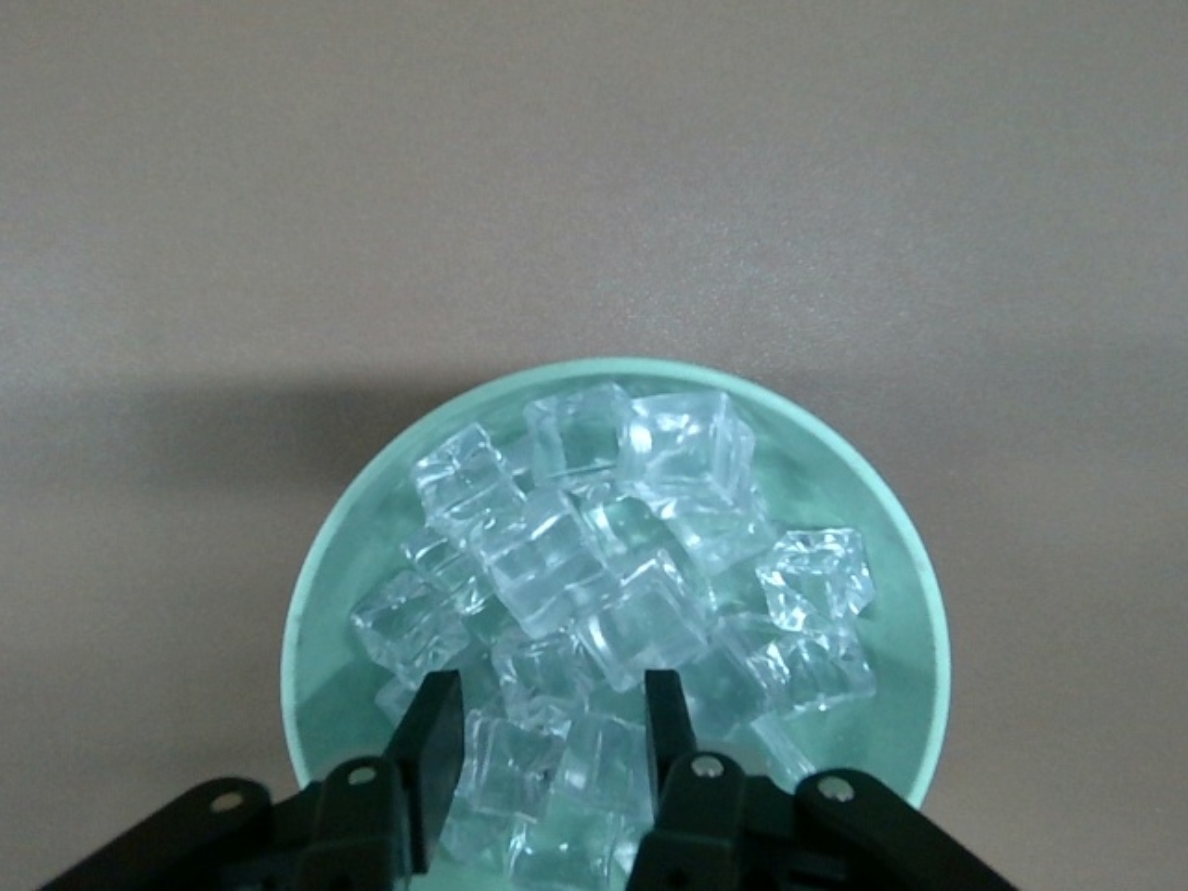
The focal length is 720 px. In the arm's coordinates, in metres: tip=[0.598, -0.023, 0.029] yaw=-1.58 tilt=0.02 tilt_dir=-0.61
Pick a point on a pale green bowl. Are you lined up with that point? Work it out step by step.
Pale green bowl: at (904, 559)
Going straight down, the gripper lands at: (553, 678)
Error right in the picture: about 0.073 m
Error up in the picture: about 0.039 m
Picture right, in the arm's axes = (cos(yaw), sin(yaw)) = (cos(-1.58), sin(-1.58)) = (-0.009, -1.000)
Picture up, in the arm's axes = (-sin(yaw), cos(yaw)) = (1.000, -0.009)
Move = error right * picture right + error up * picture up = 0.073 * (-0.009, -1.000) + 0.039 * (1.000, -0.009) = (0.038, -0.073) m
New position = tip + move = (0.598, -0.023) + (0.038, -0.073) = (0.636, -0.096) m
Distance to move = sqrt(0.038^2 + (-0.073)^2) = 0.082 m
Lined up (within 0.02 m)? 0.082 >= 0.02, so no
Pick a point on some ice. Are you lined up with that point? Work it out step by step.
Ice: at (630, 593)
Going straight down, the gripper lands at: (553, 678)
Error right in the picture: about 0.020 m
Error up in the picture: about 0.021 m
Picture right, in the arm's axes = (cos(yaw), sin(yaw)) = (cos(-1.58), sin(-1.58)) = (-0.009, -1.000)
Picture up, in the arm's axes = (-sin(yaw), cos(yaw)) = (1.000, -0.009)
Move = error right * picture right + error up * picture up = 0.020 * (-0.009, -1.000) + 0.021 * (1.000, -0.009) = (0.021, -0.020) m
New position = tip + move = (0.598, -0.023) + (0.021, -0.020) = (0.619, -0.043) m
Distance to move = sqrt(0.021^2 + (-0.020)^2) = 0.029 m
Lined up (within 0.02 m)? 0.029 >= 0.02, so no
